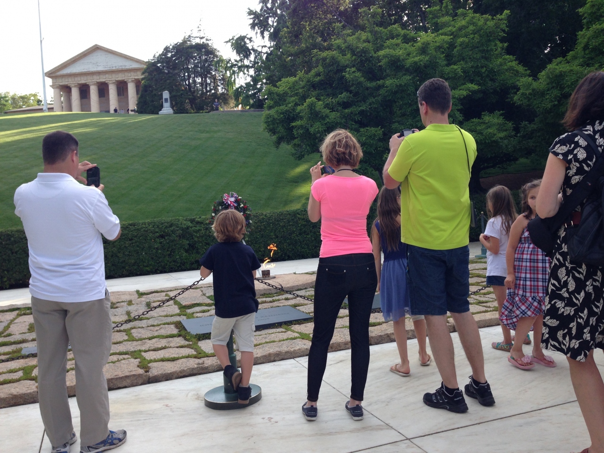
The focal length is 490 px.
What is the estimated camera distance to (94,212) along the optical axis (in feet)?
9.98

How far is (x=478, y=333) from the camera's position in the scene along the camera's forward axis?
3.47 meters

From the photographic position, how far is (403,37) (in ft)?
57.3

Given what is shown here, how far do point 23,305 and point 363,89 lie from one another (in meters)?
11.7

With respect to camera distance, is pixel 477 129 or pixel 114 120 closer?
pixel 477 129

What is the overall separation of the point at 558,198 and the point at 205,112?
46177 mm

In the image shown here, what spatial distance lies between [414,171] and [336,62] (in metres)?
13.9

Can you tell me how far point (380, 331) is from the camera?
5.42 m

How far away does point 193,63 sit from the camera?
51844 millimetres

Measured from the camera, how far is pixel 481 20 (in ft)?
52.9

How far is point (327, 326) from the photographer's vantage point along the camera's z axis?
332 cm

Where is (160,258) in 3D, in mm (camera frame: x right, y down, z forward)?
(-3296, 751, 11469)

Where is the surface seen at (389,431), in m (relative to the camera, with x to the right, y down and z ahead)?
(0.57, 1.33, 3.21)

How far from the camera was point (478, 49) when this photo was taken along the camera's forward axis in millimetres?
16312

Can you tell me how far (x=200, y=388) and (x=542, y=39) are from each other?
869 inches

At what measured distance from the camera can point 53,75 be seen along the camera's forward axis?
7119 centimetres

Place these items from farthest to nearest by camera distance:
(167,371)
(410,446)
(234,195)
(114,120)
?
(114,120) → (234,195) → (167,371) → (410,446)

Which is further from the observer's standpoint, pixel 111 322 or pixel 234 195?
pixel 234 195

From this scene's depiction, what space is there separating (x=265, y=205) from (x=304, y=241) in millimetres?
5520

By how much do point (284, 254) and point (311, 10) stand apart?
17.7 m

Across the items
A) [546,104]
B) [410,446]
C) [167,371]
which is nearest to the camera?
[410,446]

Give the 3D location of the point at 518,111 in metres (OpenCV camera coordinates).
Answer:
(8.24, -4.39, 18.80)

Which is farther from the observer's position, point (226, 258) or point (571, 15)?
point (571, 15)
